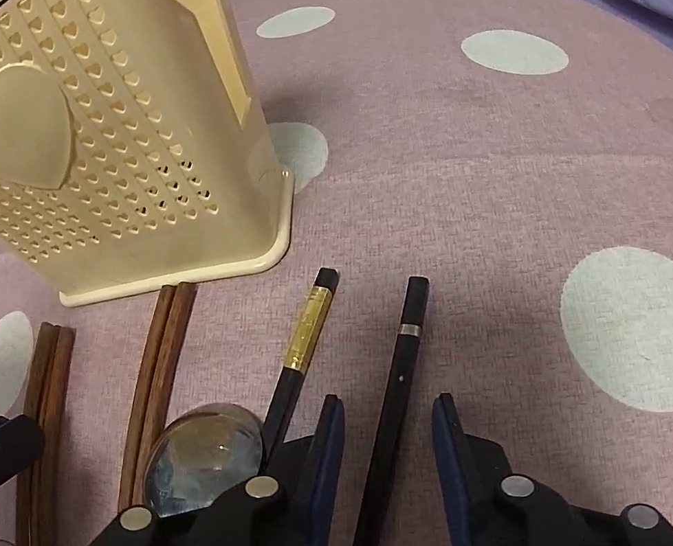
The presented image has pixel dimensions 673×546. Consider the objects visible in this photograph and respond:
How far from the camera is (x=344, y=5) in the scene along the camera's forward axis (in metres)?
0.328

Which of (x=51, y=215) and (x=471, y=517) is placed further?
(x=51, y=215)

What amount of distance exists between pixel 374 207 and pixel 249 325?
7.1cm

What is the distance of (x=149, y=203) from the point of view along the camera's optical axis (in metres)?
0.139

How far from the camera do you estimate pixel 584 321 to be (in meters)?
0.128

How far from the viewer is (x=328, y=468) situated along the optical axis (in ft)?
0.291

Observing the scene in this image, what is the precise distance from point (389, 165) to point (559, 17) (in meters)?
0.230

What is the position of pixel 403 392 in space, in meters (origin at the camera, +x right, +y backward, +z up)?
(0.020, -0.127, -0.037)

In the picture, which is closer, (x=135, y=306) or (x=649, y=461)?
(x=649, y=461)

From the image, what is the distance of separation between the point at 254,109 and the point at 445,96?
114 mm

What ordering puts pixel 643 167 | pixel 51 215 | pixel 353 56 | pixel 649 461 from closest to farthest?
pixel 649 461
pixel 51 215
pixel 643 167
pixel 353 56

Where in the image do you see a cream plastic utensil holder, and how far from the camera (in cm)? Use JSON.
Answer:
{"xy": [64, 128], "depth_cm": 10.5}

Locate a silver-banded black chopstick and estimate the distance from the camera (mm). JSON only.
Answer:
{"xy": [403, 348], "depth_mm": 133}

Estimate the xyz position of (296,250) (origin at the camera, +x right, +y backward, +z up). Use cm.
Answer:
(-1.6, -17.3, 0.9)

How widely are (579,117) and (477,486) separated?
0.645 feet

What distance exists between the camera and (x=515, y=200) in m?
0.164

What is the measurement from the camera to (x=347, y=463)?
12.2cm

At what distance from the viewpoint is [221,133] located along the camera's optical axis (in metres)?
0.122

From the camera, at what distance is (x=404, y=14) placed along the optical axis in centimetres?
29.4
